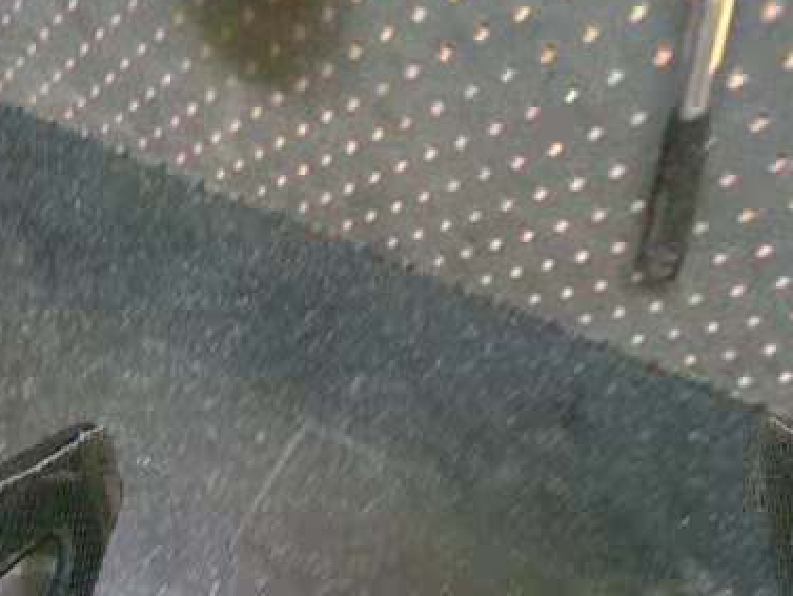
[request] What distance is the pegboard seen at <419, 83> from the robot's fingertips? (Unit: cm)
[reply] Around 17.1 centimetres
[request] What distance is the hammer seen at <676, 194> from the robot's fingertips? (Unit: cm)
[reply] Around 16.9 centimetres
